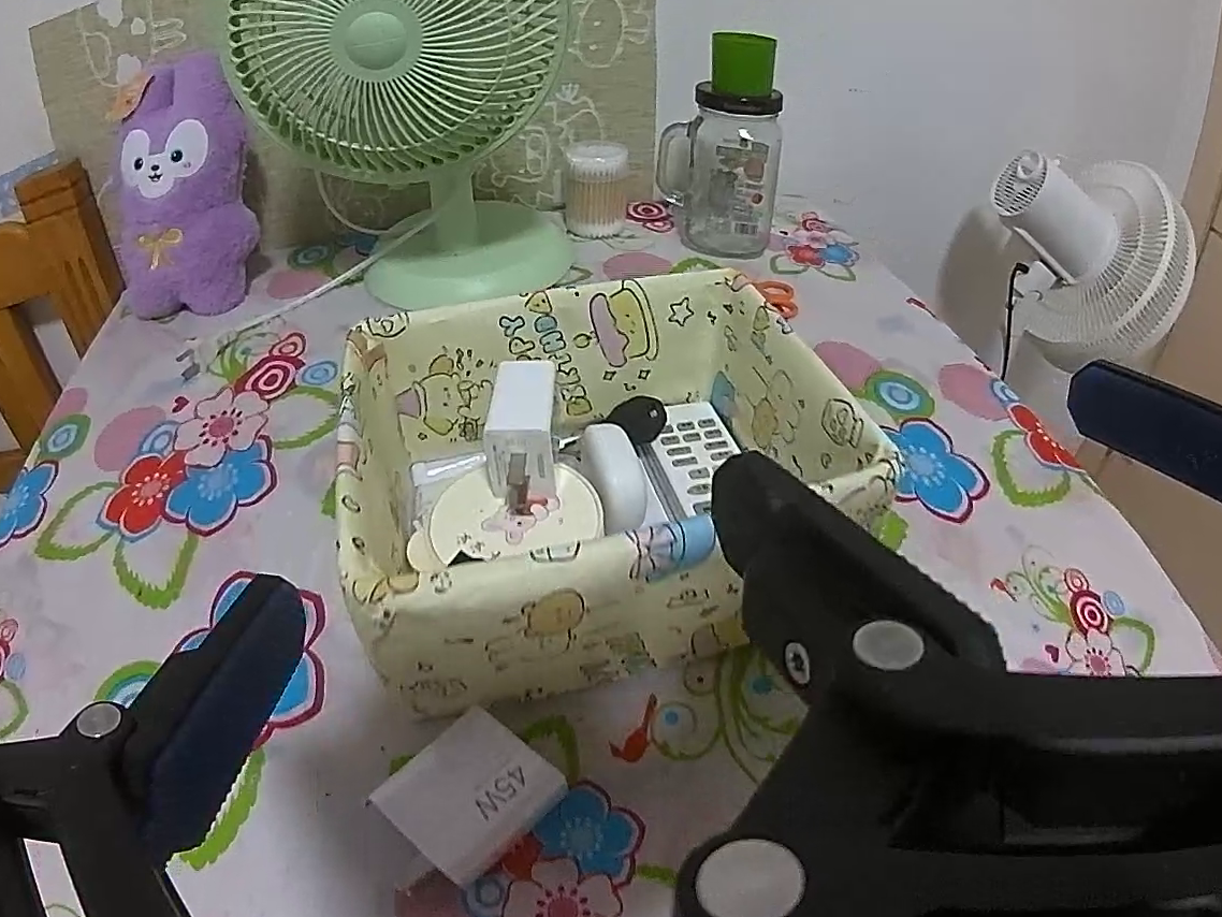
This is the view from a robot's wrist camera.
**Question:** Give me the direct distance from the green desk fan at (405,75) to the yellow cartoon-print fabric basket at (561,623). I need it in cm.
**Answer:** 30.2 cm

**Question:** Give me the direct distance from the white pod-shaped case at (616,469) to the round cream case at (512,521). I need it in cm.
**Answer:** 5.3 cm

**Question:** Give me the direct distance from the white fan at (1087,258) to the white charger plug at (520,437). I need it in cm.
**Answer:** 73.0 cm

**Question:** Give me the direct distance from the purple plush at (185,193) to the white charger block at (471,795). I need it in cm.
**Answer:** 48.0 cm

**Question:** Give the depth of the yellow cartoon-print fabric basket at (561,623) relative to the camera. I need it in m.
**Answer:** 0.201 m

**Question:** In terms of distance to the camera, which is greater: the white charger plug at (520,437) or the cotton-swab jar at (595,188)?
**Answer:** the cotton-swab jar

